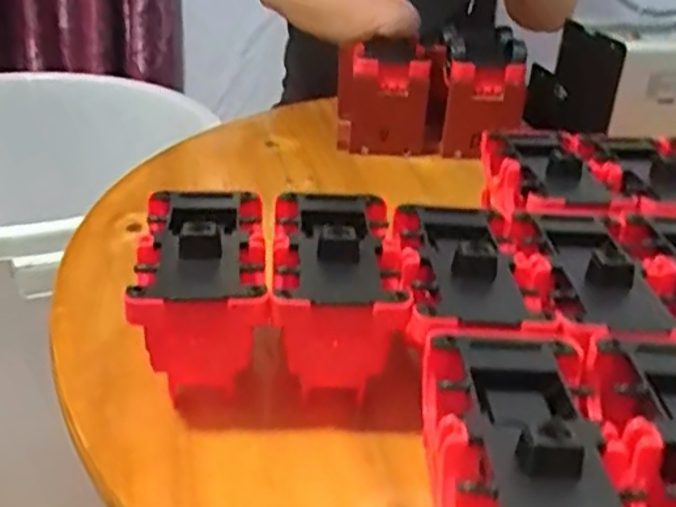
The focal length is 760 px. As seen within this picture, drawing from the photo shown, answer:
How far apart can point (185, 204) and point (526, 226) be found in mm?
240

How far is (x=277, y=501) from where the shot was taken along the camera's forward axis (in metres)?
0.40

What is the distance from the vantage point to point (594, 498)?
11.90 inches

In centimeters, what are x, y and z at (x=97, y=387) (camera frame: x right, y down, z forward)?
(-15.7, 8.8, 48.8)

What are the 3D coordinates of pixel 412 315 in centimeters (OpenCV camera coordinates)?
(4.2, 3.5, 42.4)

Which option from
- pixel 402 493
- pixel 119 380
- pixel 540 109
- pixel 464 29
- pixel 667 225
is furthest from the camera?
pixel 464 29

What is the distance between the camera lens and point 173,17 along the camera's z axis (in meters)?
1.58

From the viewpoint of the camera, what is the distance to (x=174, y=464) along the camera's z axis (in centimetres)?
42.1

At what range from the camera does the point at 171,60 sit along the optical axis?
1647 millimetres

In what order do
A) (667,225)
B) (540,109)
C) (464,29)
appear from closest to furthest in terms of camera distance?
1. (667,225)
2. (540,109)
3. (464,29)

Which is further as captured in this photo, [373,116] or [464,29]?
[464,29]

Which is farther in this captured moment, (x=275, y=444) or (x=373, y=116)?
(x=373, y=116)

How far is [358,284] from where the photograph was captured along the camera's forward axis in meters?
0.47

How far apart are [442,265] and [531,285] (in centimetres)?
5.6

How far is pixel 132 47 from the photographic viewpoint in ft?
5.18

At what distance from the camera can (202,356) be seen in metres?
0.45

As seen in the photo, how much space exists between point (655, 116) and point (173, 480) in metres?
0.65

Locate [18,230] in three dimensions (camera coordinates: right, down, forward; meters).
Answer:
(-0.373, -0.027, 0.871)

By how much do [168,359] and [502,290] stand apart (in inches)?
8.04

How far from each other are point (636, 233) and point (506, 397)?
21.8 centimetres

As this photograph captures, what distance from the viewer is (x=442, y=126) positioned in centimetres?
87.2

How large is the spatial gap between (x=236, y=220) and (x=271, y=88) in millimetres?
1415

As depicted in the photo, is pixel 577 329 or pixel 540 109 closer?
pixel 577 329
